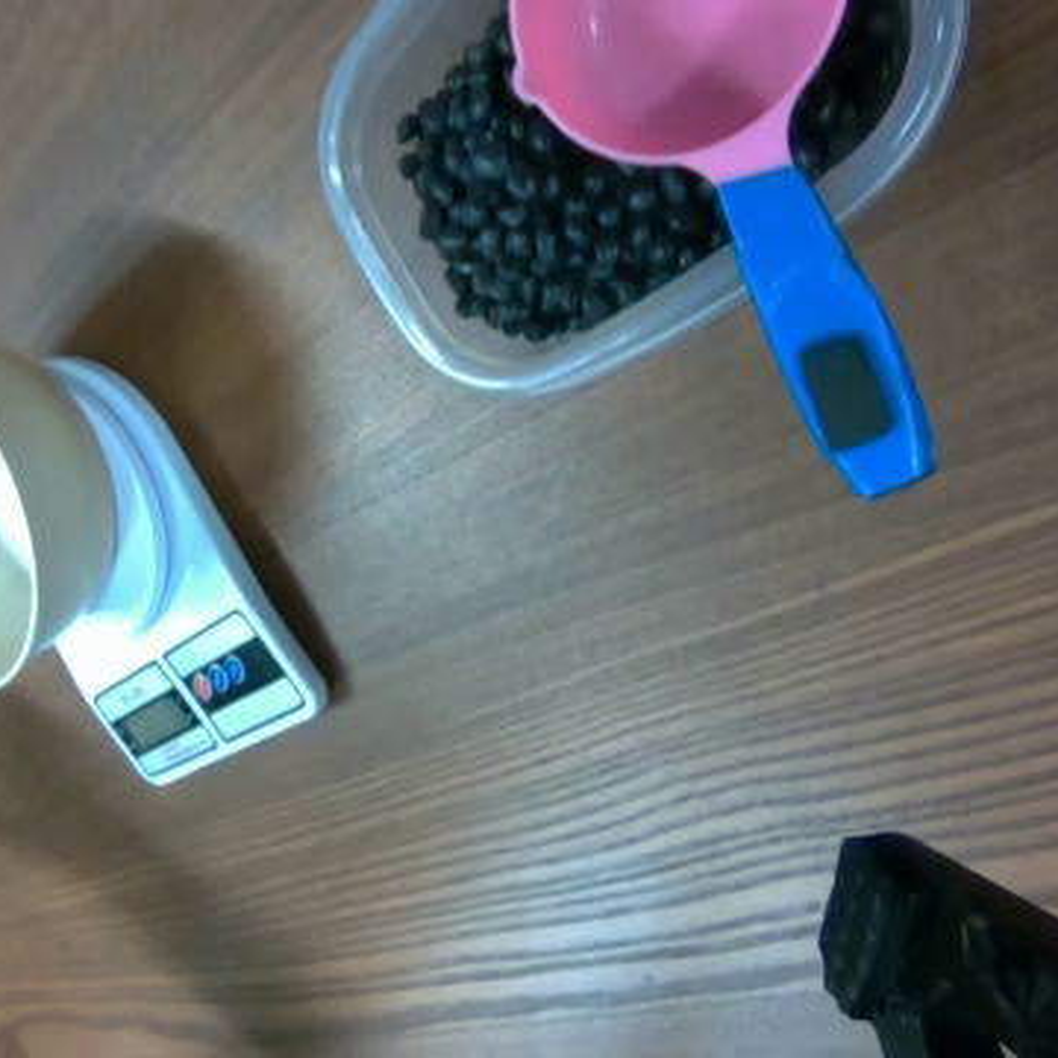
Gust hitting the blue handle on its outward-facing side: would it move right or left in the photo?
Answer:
left
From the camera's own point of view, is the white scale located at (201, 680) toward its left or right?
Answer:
left
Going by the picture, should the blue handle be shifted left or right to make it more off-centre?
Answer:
right
